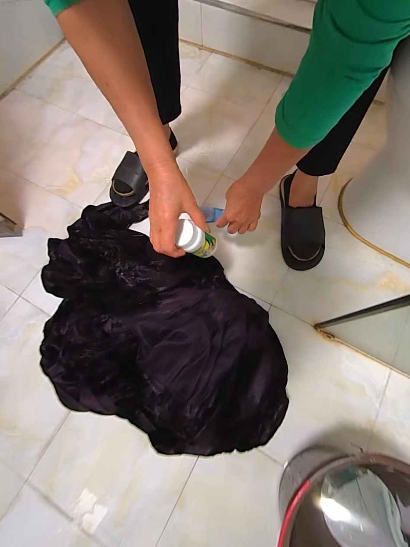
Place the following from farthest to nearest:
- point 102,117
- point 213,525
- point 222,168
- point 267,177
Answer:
1. point 102,117
2. point 222,168
3. point 213,525
4. point 267,177

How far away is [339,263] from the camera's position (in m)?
0.648

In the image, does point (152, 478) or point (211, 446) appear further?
point (152, 478)

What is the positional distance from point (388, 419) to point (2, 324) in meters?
0.946

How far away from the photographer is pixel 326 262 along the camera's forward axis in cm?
65.1

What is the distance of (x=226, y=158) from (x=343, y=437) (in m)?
0.789

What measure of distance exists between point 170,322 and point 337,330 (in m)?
0.393

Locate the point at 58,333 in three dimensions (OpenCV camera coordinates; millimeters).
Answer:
(-355, 144, 595)

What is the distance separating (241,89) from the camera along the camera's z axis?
2.869 ft

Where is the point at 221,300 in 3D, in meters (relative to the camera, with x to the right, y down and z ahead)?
(0.039, 0.063, 0.576)

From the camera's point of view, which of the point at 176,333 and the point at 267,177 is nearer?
the point at 267,177

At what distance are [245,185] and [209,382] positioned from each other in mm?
391

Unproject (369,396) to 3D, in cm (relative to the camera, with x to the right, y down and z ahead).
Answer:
(36.6, 27.3, 54.5)

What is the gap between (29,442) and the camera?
21.69 inches

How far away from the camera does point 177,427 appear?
0.473 meters

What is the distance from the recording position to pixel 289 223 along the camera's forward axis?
0.643m

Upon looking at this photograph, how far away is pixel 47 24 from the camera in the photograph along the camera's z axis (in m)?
0.925

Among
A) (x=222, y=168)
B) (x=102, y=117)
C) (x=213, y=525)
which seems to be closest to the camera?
(x=213, y=525)

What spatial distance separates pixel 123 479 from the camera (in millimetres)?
518

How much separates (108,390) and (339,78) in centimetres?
63.9

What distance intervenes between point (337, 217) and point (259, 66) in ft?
2.144

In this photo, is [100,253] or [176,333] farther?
[100,253]

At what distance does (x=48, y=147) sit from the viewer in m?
0.828
